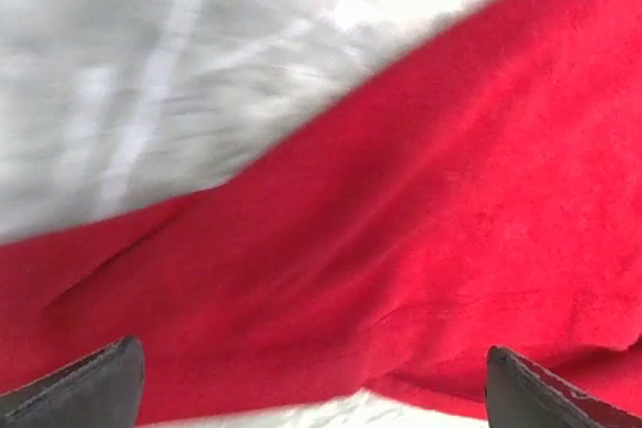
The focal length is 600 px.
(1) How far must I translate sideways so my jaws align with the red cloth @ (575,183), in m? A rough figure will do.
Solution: It comes to 0.10 meters right.
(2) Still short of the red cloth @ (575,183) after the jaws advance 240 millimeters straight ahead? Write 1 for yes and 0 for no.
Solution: 0
